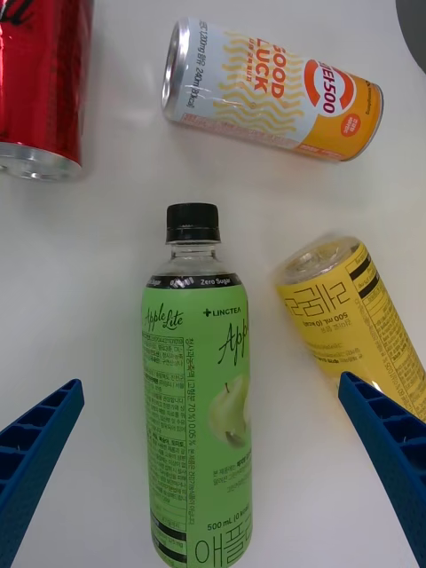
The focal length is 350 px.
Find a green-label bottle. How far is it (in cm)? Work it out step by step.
Location: (200, 399)
Edge pixels: (144, 386), (248, 384)
Apparent size = √((248 - 144)² + (386 - 384)²) = 104 px
True size ≈ 5.9 cm
Depth = focal length × true size / apparent size = 350 × 5.9 / 104 = 19.9 cm
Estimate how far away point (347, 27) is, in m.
0.267
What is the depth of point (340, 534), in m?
0.299
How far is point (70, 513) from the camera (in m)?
0.227
